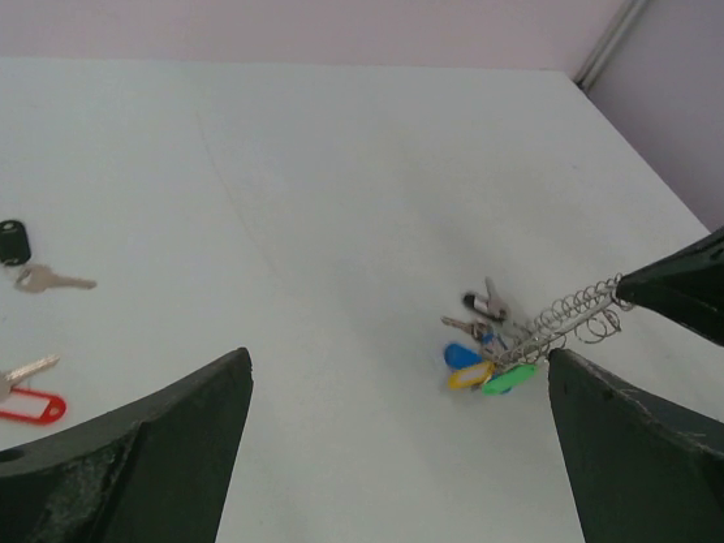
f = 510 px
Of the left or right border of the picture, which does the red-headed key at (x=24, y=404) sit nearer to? left
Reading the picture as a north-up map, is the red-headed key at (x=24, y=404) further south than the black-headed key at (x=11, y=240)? yes
